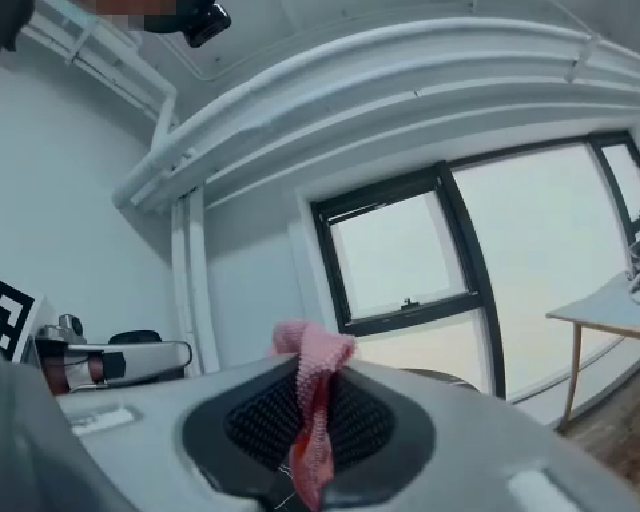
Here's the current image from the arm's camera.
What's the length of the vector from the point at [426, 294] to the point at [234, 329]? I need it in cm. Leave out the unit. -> 123.8
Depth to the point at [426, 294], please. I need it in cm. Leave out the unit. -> 120.6
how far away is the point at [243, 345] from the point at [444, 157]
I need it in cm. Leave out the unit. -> 173.5
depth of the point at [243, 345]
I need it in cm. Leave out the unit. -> 112.5
